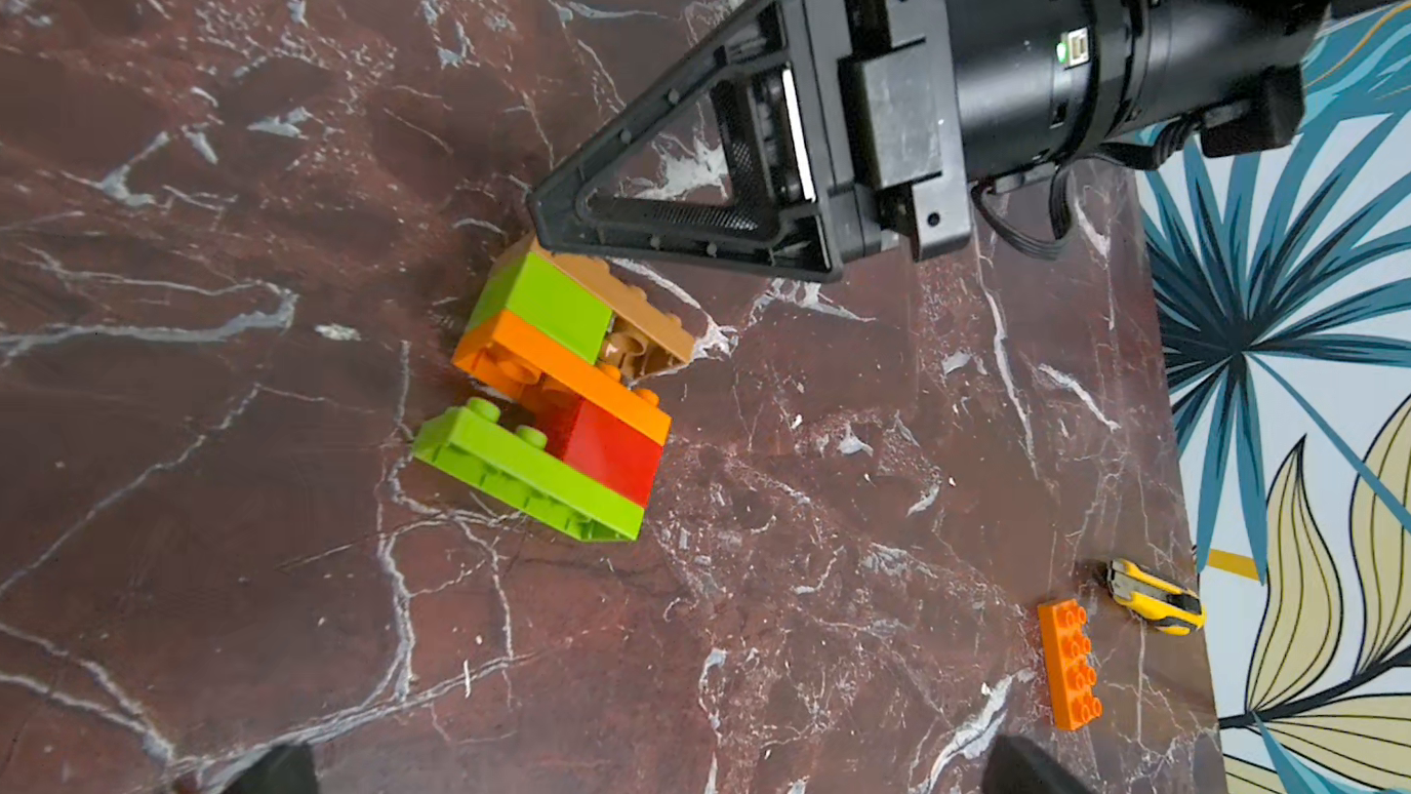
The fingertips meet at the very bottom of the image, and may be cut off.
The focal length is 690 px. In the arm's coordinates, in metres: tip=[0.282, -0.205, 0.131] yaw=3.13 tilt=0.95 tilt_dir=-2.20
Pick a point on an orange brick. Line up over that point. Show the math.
Orange brick: at (1064, 644)
Where the gripper would land: (366, 675)
Error right in the image ≈ 0.386 m
Error up in the image ≈ -0.014 m (measured in the arm's xy plane; from this camera angle, the point appears above the landing spot)
Image right, in the arm's axes = (cos(yaw), sin(yaw)) = (cos(3.13), sin(3.13)) = (-1.000, 0.012)
Image up, in the arm's axes = (-sin(yaw), cos(yaw)) = (-0.012, -1.000)
Move = error right × image right + error up × image up = 0.386 × (-1.000, 0.012) + (-0.014) × (-0.012, -1.000) = (-0.386, 0.019) m
Target = tip + move = (0.282, -0.205) + (-0.386, 0.019) = (-0.104, -0.186) m
Distance to move = √((-0.386)² + 0.019²) = 0.386 m
Lined up already (within 0.02 m)? 0.386 ≥ 0.02, so no
